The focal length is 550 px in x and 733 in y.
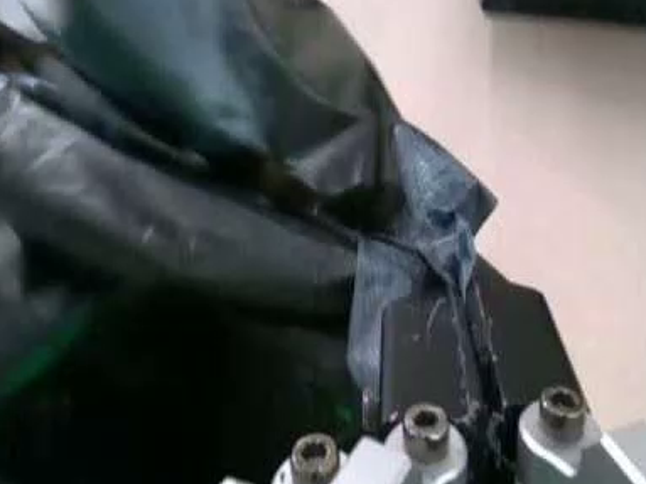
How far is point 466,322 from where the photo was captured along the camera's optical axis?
11.3 cm

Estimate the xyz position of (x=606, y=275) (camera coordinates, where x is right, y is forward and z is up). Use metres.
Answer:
(0.260, 0.475, -0.023)

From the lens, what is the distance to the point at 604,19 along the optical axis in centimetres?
40.7

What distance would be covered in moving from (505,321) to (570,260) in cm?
43.4

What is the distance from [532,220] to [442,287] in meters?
0.432

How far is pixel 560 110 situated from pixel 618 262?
115mm

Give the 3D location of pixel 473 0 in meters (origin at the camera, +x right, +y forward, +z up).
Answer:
(0.144, 0.517, 0.172)

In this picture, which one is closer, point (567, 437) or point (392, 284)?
point (567, 437)

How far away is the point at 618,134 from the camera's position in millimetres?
450

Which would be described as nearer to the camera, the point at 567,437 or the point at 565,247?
the point at 567,437

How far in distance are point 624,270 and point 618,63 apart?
13.6 cm

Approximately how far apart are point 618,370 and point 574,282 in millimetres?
73

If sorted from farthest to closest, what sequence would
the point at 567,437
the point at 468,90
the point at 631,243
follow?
the point at 468,90
the point at 631,243
the point at 567,437

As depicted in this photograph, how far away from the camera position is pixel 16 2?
114.5 centimetres

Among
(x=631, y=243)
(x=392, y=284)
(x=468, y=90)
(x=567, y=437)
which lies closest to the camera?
(x=567, y=437)

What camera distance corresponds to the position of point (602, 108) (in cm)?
45.6

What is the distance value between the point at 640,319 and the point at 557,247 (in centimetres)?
8.8

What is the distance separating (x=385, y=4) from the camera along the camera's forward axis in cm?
58.1

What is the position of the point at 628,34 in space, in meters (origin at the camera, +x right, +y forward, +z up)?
(0.255, 0.435, 0.130)

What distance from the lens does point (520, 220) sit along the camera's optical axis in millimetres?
523

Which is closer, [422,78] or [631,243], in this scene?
[631,243]

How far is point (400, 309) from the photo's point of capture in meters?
0.116

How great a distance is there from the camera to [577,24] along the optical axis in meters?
0.459
